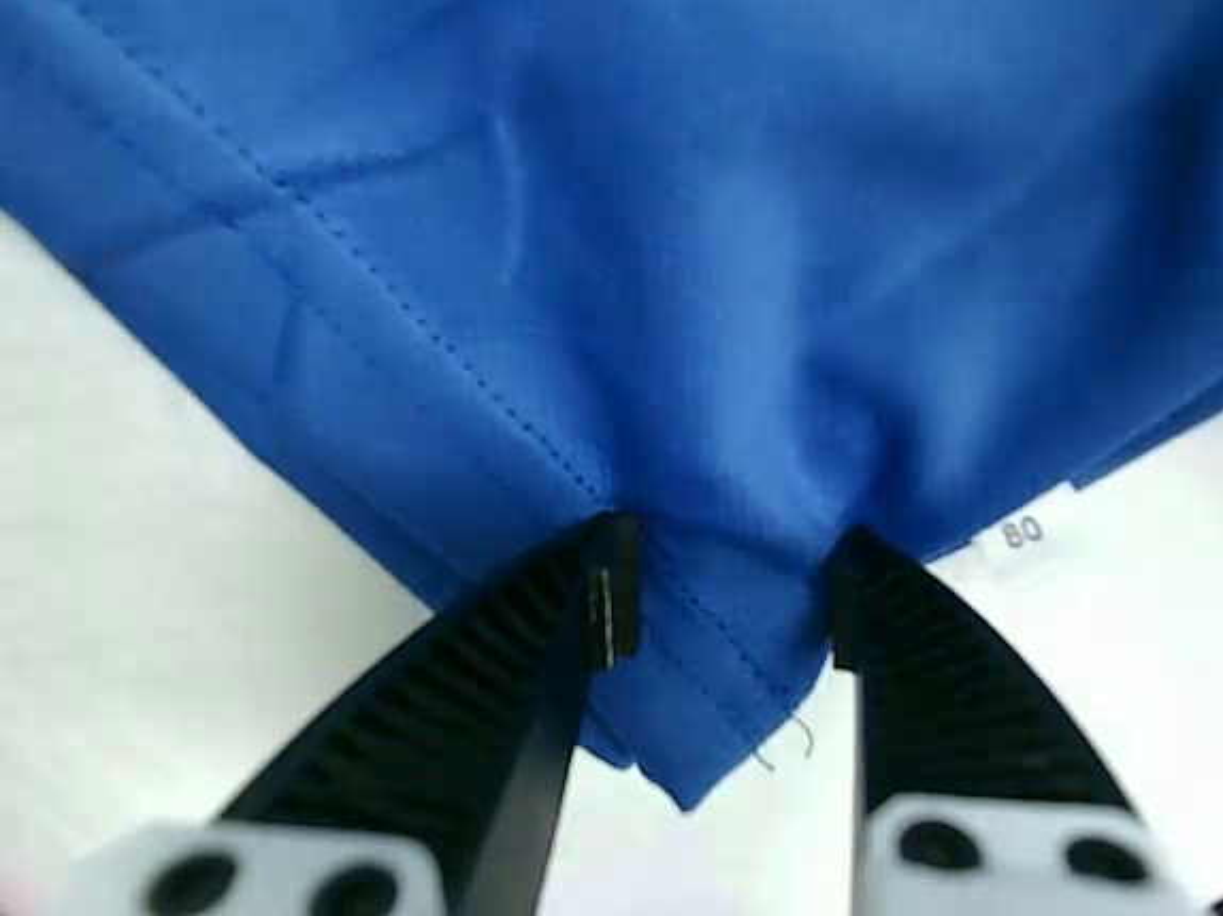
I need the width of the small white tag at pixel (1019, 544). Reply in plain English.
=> The small white tag at pixel (1019, 544): about 1.3 centimeters.
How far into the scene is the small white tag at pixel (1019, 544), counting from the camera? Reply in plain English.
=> The depth is 12.8 centimeters.
